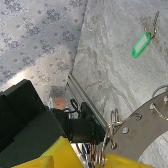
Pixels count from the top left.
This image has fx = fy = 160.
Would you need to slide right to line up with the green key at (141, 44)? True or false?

True

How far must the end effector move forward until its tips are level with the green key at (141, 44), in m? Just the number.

0.219

